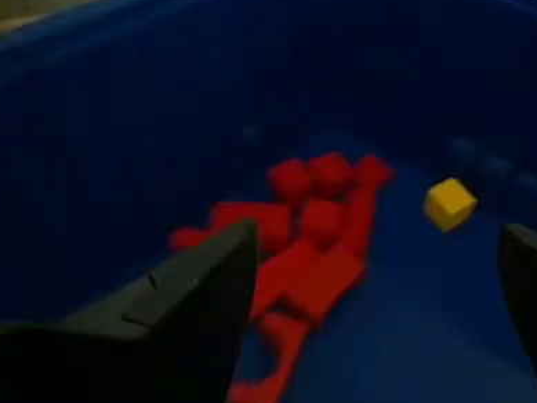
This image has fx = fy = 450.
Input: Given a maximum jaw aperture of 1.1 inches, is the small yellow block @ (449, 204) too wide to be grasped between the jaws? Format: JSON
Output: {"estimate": true}
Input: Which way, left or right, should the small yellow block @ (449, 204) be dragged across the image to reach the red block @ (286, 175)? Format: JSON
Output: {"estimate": "left"}
